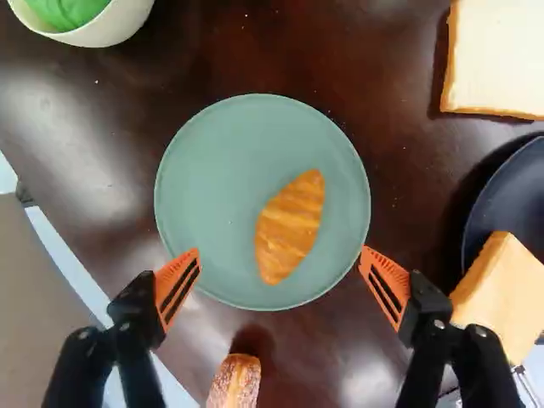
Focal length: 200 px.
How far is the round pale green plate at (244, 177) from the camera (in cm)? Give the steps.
Physical span ≈ 25.4 cm
Edge pixels: (194, 115), (332, 287)
Span in pixels = √((332 − 194)² + (287 − 115)²) = 221 px
Depth = focal length × physical span / span in pixels = 200 × 25.4 / 221 = 23.0 cm
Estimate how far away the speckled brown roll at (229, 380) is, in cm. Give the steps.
Physical span ≈ 5.9 cm
Edge pixels: (212, 380), (259, 380)
Span in pixels = 259 − 212 = 47 px
Depth = focal length × physical span / span in pixels = 200 × 5.9 / 47 = 25.1 cm
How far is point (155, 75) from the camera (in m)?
0.237
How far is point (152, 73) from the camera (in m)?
0.237
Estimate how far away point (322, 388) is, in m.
0.285
